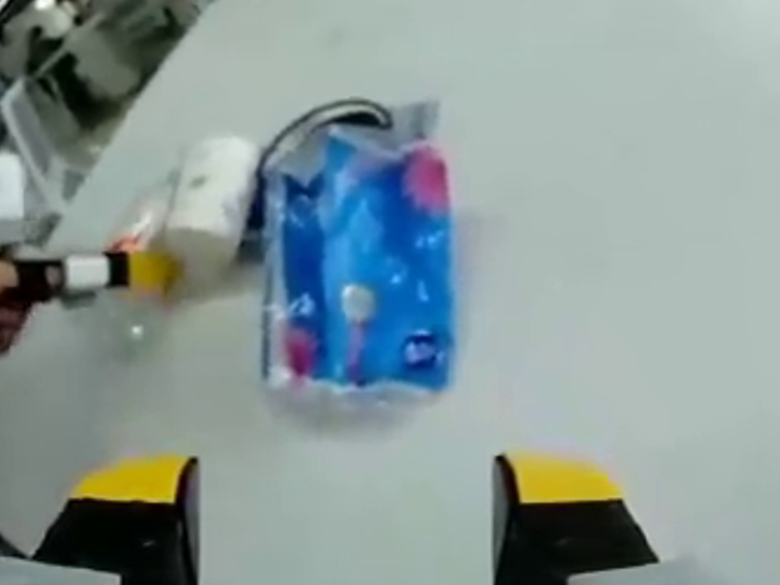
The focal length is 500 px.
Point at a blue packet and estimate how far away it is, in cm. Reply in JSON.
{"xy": [358, 273], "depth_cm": 25.2}
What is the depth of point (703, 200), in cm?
20.2
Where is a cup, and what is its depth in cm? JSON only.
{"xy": [210, 210], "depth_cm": 32.4}
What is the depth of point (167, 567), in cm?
6.3
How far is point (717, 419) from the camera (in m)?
0.144
